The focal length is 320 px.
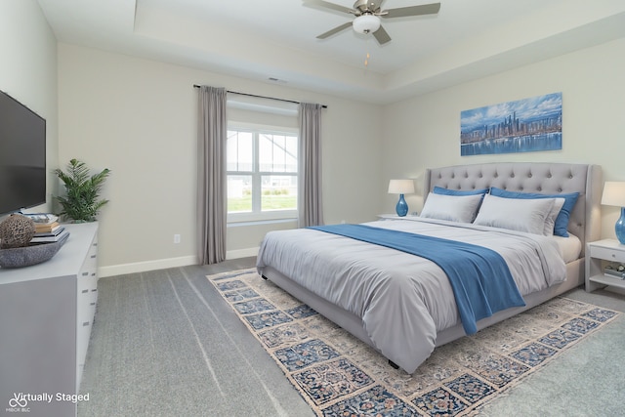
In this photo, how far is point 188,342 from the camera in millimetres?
2209

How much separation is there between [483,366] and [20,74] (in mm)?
3620

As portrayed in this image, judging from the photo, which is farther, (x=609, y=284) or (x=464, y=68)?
(x=464, y=68)

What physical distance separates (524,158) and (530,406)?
323 cm

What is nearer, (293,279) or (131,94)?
(293,279)

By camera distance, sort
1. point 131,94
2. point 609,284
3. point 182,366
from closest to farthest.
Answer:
point 182,366
point 609,284
point 131,94

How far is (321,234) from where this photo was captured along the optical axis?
10.2ft

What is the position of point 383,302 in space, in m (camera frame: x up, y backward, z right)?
(-0.55, -1.85, 0.41)

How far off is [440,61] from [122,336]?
14.9 ft

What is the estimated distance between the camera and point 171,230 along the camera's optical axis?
4062 millimetres

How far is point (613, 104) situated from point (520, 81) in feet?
3.25

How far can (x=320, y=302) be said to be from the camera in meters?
2.52

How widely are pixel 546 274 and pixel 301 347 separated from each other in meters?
2.16

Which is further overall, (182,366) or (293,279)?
(293,279)

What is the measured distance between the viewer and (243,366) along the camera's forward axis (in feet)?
6.31

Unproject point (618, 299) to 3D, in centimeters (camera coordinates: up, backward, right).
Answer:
(-85, -298, 288)

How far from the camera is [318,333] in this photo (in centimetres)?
233

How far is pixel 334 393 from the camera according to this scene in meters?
1.68

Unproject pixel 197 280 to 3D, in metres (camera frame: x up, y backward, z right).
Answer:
(-0.80, -3.53, -1.28)

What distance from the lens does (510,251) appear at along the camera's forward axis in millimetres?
2490

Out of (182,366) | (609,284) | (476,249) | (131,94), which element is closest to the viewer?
(182,366)

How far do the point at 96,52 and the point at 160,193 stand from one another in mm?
1702

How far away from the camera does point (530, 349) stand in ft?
6.91
